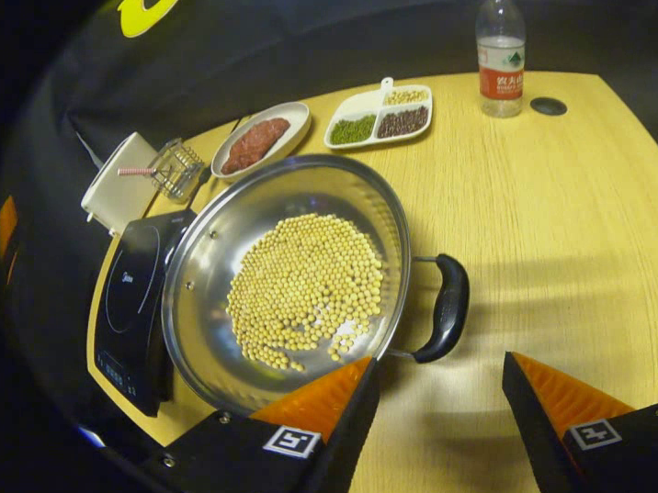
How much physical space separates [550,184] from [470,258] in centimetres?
13.2

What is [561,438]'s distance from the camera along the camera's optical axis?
5.1cm

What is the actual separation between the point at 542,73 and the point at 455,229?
15.80 inches

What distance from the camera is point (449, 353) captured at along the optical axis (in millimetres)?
208

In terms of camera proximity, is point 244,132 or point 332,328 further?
point 244,132

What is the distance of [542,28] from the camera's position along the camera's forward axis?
0.249m

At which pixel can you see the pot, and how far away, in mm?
(284, 279), 308 mm

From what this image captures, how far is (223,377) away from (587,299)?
0.343 metres

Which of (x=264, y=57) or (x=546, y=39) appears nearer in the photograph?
(x=546, y=39)

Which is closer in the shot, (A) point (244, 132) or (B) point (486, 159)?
(B) point (486, 159)

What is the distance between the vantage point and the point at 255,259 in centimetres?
33.8

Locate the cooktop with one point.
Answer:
[132,288]

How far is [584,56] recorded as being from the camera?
0.253m

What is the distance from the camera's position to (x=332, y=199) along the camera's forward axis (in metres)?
0.303

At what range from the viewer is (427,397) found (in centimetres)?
19.9

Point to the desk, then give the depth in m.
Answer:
(597, 252), 0.179 m

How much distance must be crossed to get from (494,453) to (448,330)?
133 mm

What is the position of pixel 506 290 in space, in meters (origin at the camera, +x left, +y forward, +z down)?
(-0.144, 0.209, 0.044)

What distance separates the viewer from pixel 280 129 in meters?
0.493

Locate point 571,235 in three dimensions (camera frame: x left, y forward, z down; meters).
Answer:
(-0.214, 0.199, -0.011)
